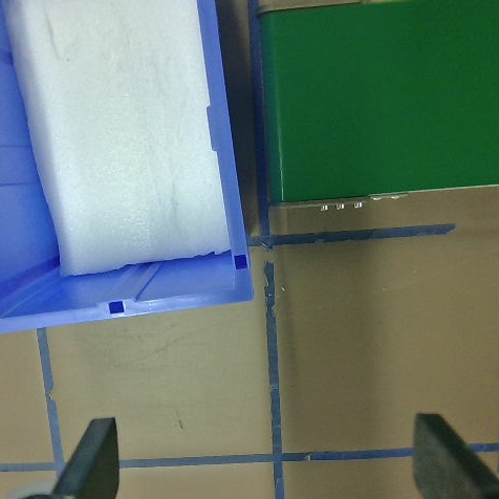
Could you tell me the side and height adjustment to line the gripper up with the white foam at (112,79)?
Needs 11.3 cm left and 18.0 cm up to point at the white foam.
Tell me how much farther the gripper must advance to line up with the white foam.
29.2 cm.
